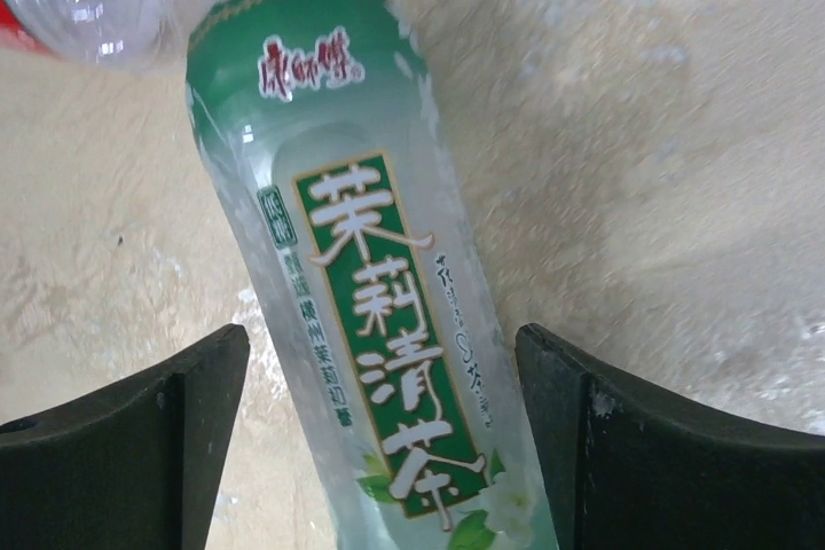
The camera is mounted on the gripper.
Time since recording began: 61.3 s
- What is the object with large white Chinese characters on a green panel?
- A bottle of jasmine tea
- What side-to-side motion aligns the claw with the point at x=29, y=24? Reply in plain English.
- Probably 100 millimetres left.
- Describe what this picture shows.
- Two black gripper fingers are on either side of a green and whitish bottle with Chinese writing, which lies on a beige, stained surface.
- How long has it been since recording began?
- It has been 61.3 seconds since recording began.
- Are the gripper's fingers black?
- Yes, both of the gripper's fingers are black.
